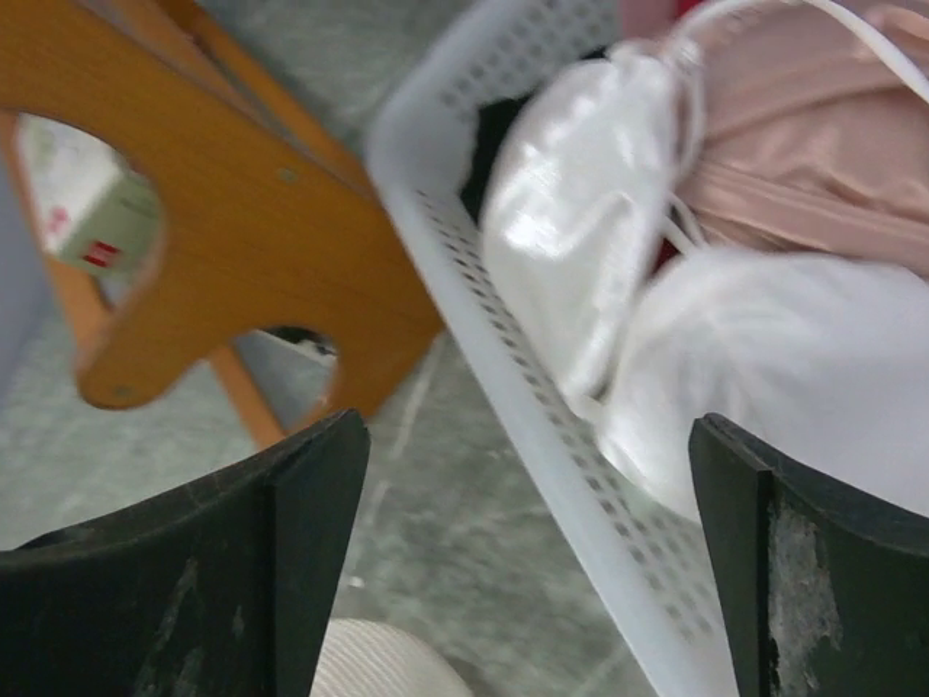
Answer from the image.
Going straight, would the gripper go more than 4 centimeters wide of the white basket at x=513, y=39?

No.

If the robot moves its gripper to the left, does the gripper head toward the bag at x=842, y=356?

No.

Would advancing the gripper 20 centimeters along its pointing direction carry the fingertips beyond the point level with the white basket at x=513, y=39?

No.

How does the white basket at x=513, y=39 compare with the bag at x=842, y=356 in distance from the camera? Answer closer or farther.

farther

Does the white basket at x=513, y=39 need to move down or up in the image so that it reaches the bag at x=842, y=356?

down

